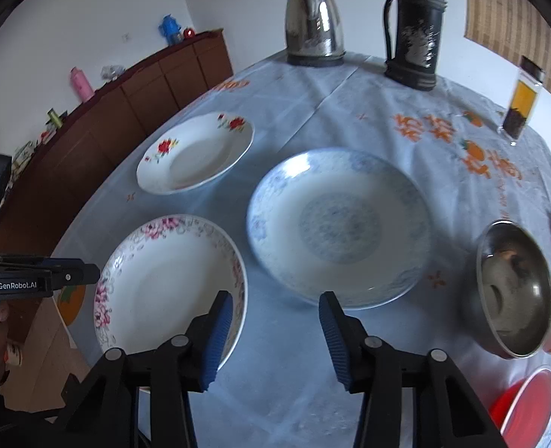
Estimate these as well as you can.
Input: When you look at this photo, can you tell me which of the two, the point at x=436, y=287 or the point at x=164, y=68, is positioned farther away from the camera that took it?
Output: The point at x=164, y=68
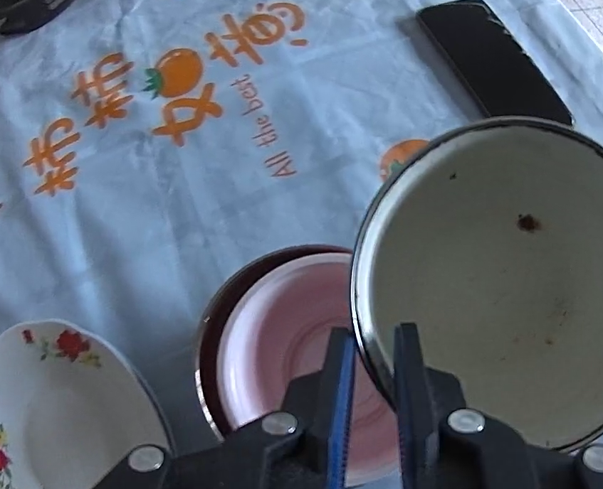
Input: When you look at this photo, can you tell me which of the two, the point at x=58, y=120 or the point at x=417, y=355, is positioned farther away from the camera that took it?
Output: The point at x=58, y=120
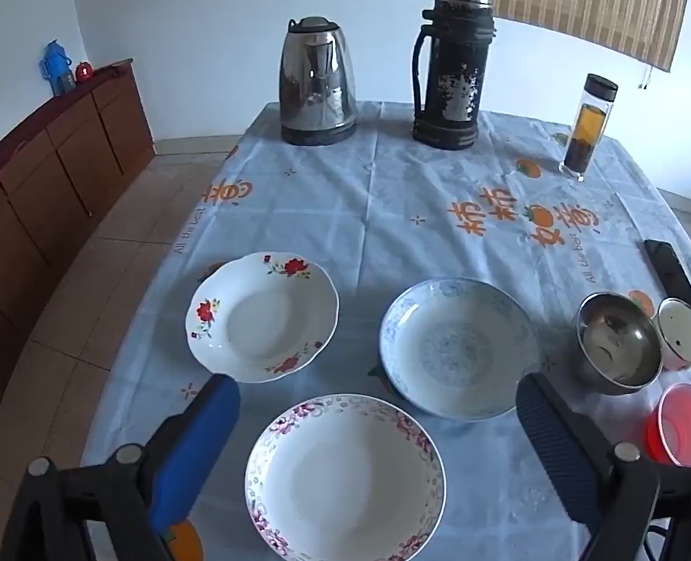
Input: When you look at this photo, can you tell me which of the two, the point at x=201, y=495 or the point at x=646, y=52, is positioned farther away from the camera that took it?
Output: The point at x=646, y=52
